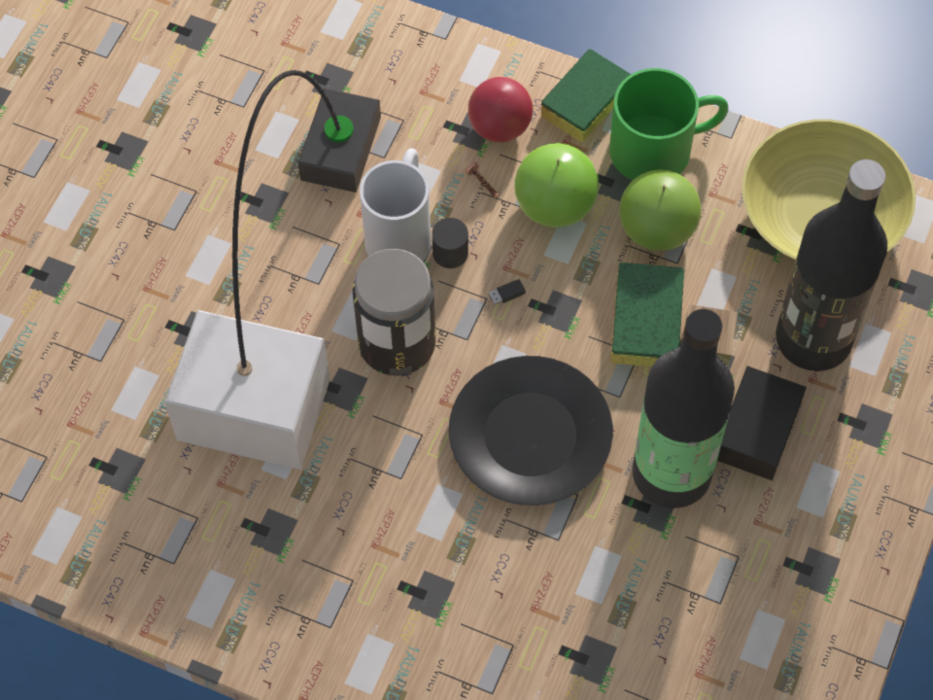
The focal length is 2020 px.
Seen from the camera, the sponge at (583,95) lies at a depth of 6.8 ft.
The range from the camera to the bowl at (817,179) is 6.7 ft.
In this image, the depth of the bolt at (474,171) is roughly 6.7 ft.
From the camera's viewpoint, the farther of the spot at (912,154) and the spot at (511,592) is the spot at (912,154).
The camera is separated from the bottle at (683,416) by 5.7 ft.
